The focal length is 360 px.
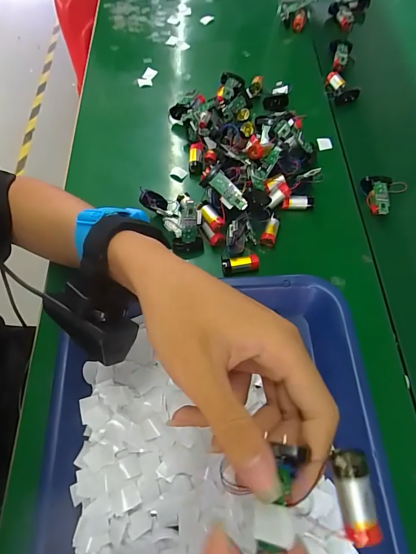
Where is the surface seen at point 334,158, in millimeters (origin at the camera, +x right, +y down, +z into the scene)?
(160, -150, 451)

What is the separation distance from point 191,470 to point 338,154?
39.5cm

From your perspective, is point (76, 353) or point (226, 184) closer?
point (76, 353)

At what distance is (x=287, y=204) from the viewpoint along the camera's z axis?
398 millimetres

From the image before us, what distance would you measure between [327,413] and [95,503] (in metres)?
0.202

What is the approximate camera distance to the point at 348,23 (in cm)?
55.8

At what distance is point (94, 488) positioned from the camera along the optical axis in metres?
0.270

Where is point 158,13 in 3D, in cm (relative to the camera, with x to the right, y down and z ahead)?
(-8.0, -43.0, 57.8)

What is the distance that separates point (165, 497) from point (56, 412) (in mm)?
107

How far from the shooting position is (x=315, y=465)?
16.5cm

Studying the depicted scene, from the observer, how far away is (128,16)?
22.93 inches

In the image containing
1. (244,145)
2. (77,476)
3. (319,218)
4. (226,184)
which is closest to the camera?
(77,476)

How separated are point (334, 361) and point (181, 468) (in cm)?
15.6

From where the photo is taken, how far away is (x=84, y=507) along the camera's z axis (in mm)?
266

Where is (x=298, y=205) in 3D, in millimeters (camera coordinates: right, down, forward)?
(102, -80, 399)

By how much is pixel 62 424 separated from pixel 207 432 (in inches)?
4.57

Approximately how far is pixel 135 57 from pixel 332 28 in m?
0.332

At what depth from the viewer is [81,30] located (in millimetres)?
1256

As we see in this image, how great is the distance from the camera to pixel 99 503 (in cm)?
26.7

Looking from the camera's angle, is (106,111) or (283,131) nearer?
(283,131)

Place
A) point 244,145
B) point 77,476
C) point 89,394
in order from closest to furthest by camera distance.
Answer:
point 77,476
point 89,394
point 244,145

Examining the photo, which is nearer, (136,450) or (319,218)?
(136,450)

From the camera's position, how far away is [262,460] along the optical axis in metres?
0.157
